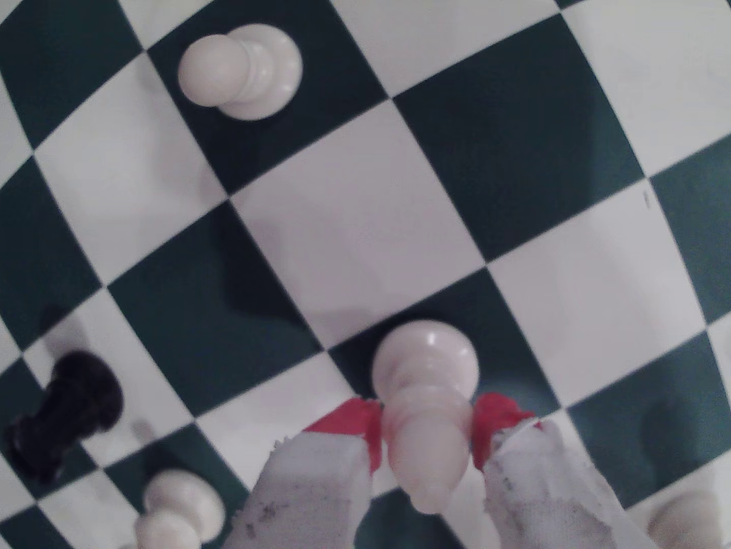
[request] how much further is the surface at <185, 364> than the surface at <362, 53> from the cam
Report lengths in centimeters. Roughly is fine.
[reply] 2
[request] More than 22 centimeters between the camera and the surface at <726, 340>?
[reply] no
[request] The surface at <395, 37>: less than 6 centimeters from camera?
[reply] no
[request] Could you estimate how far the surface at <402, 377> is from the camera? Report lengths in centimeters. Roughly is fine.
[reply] 11
